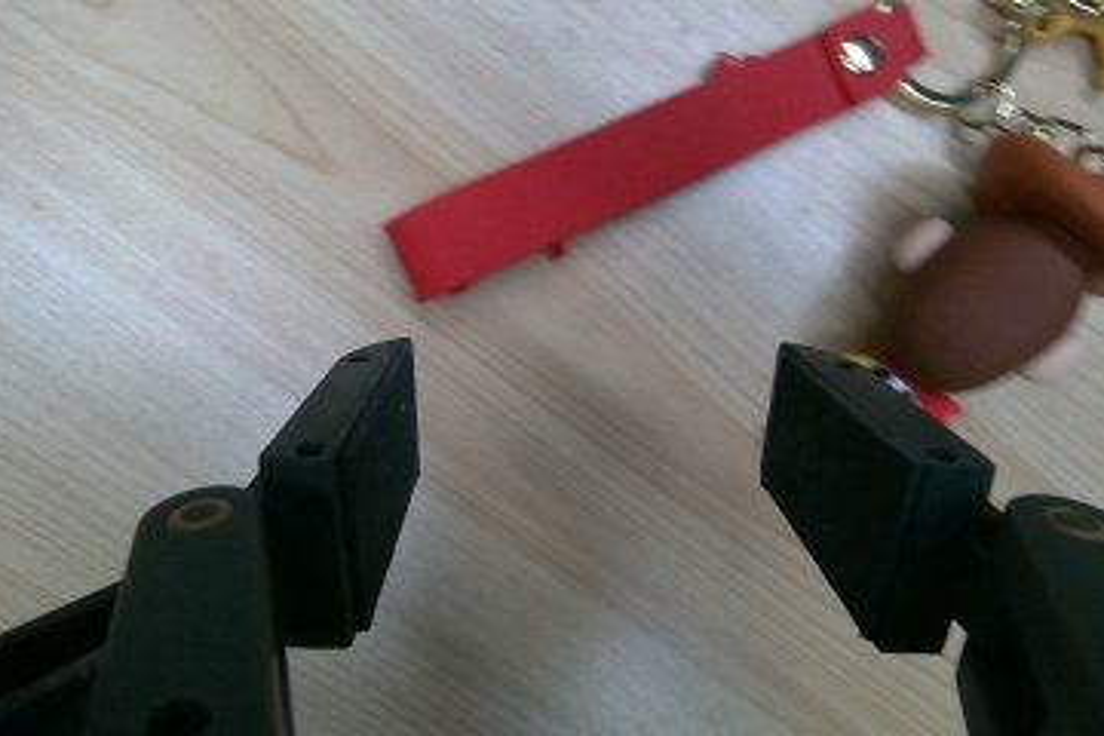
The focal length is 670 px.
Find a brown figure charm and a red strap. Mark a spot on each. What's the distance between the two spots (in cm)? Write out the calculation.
Brown figure charm: at (1001, 289), depth ≈ 11.3 cm
Red strap: at (657, 145), depth ≈ 12.4 cm
Difference across the image ≈ 6.3 cm
Depth difference = 12.4 - 11.3 = 1.1 cm
Straight-line distance = sqrt(difference across the image^2 + depth difference^2) = sqrt(6.3^2 + 1.1^2) = 6.4 cm
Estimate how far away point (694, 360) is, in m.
0.136
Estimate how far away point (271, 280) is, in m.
0.129
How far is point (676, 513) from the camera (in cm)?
13.8
